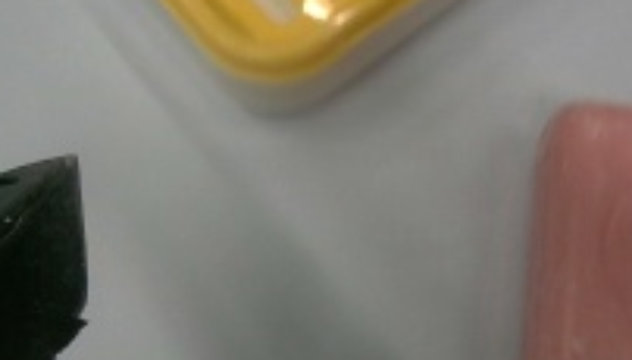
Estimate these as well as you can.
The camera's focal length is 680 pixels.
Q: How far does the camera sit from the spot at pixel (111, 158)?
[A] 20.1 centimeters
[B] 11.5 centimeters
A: A
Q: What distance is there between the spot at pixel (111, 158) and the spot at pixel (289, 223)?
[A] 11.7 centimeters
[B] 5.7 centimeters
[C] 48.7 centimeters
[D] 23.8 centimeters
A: B
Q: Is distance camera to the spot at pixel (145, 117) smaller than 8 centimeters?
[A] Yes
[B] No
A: B
